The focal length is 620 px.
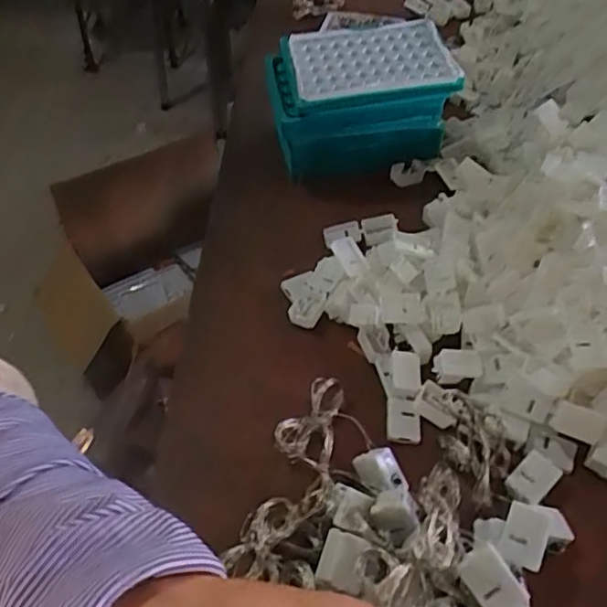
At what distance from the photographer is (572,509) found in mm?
326

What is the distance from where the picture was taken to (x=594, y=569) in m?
0.307

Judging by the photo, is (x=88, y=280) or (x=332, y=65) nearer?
(x=332, y=65)

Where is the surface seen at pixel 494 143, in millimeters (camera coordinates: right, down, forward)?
(168, -142, 546)

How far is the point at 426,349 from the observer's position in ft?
1.285

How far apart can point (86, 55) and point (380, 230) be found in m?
2.567

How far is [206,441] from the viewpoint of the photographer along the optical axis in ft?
1.159

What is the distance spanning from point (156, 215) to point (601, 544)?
4.240 ft

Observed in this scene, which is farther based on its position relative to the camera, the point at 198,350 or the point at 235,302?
the point at 235,302

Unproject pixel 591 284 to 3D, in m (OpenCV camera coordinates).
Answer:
(0.178, -0.012, 0.381)

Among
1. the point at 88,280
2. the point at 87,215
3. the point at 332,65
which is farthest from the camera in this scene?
the point at 87,215

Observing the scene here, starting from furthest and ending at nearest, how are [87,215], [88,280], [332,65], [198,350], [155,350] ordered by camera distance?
[87,215], [88,280], [155,350], [332,65], [198,350]

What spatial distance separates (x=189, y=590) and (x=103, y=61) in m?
2.758

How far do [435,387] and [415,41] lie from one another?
0.315 m

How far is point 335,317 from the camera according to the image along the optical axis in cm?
41.7

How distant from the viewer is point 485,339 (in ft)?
1.246

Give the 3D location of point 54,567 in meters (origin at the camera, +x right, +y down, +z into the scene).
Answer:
(-0.086, 0.091, 0.213)

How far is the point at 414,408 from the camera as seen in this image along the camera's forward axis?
370 mm

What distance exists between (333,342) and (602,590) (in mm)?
204

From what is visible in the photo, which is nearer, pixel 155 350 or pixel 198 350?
pixel 198 350

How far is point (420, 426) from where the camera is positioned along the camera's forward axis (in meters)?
0.368

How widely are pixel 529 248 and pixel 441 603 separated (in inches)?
9.50

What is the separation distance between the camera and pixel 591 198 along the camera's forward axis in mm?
427
